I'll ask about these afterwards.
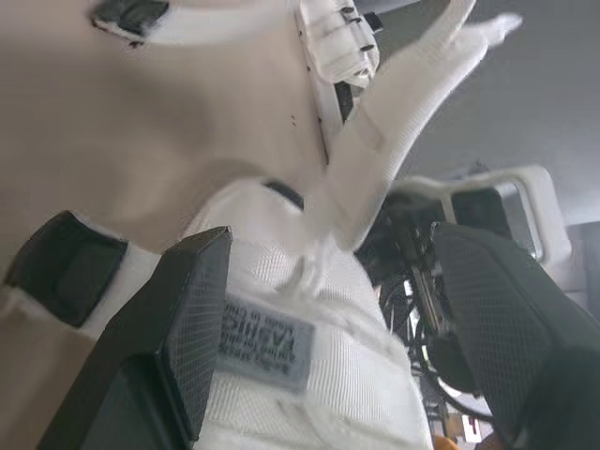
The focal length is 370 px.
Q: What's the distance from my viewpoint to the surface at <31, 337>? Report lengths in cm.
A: 8.4 cm
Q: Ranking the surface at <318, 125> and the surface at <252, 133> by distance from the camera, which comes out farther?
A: The surface at <318, 125>
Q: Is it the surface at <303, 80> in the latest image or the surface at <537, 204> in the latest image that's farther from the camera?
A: The surface at <303, 80> in the latest image
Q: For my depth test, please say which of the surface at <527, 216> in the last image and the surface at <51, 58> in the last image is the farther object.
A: The surface at <527, 216> in the last image
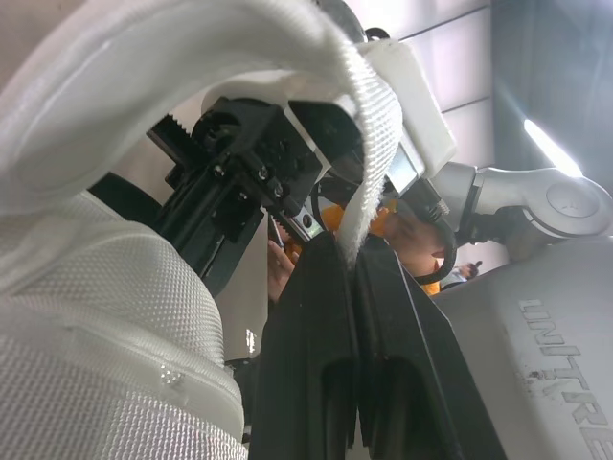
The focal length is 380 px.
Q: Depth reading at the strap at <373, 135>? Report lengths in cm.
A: 7.7 cm
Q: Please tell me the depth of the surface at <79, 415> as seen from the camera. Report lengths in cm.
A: 7.4 cm
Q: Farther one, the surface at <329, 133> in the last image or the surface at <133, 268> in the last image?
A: The surface at <329, 133> in the last image
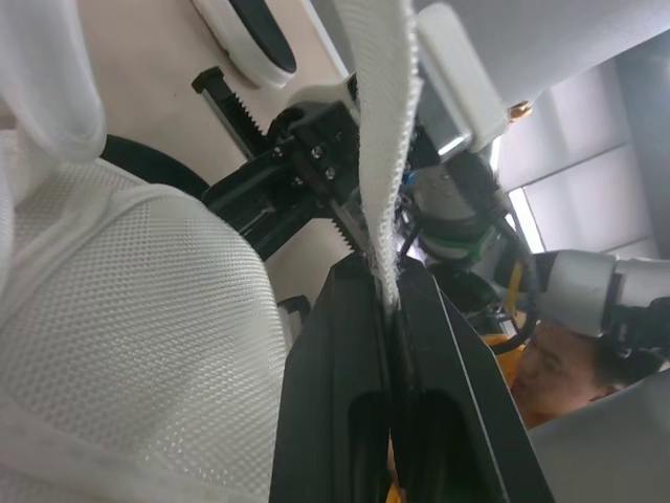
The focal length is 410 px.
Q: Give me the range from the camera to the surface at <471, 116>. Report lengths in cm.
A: 12.7 cm
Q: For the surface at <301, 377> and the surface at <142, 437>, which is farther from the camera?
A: The surface at <142, 437>
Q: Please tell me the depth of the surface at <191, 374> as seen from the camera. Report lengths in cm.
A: 10.1 cm
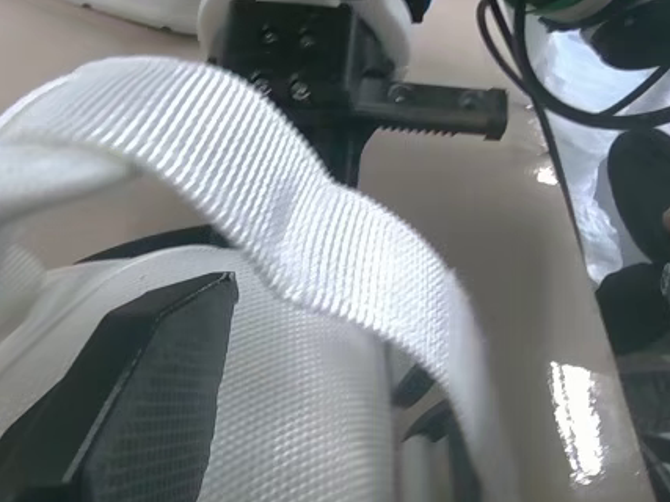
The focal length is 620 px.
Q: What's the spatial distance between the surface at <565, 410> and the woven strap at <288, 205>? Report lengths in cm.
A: 16.1 cm
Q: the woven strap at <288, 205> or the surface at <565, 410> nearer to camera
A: The woven strap at <288, 205>
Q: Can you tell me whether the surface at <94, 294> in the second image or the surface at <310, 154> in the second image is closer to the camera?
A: The surface at <94, 294> in the second image
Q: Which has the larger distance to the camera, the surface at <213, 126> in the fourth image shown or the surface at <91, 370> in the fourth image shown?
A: The surface at <213, 126> in the fourth image shown
